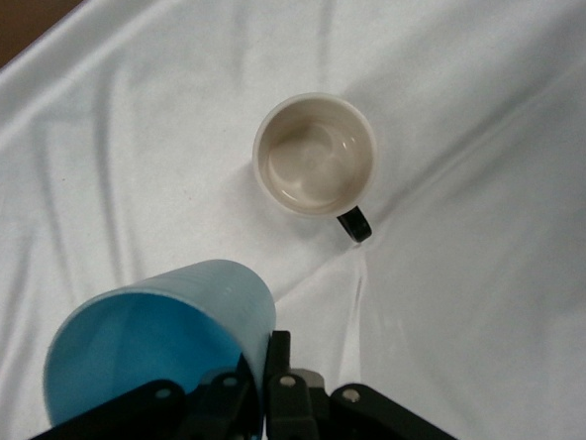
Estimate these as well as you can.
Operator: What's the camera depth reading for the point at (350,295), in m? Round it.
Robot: Roughly 0.38 m.
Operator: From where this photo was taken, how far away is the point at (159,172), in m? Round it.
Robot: Roughly 0.38 m.
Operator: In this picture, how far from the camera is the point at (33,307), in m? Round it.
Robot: Roughly 0.39 m.
